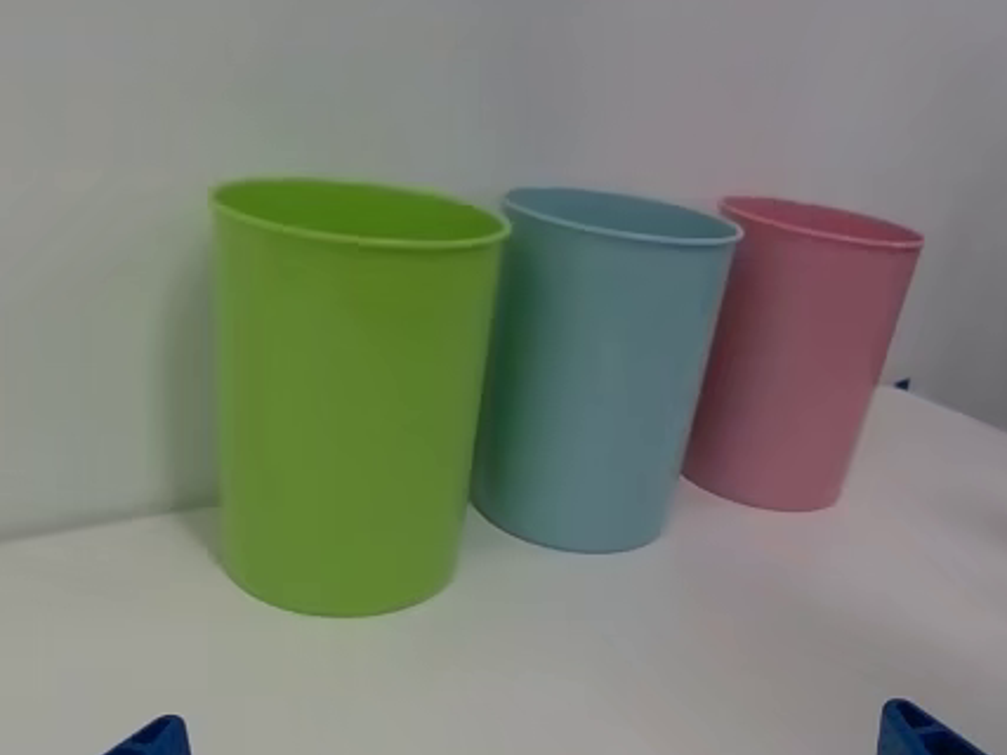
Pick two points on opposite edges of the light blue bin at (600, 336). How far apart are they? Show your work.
True size ~ 26.0 cm
Opposite edges: (581, 551), (626, 196)
Size in pixels = sqrt((626 - 581)**2 + (551 - 196)**2) = 358 px
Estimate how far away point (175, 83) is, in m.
0.493
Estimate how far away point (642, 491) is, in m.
0.611
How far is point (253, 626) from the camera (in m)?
0.503
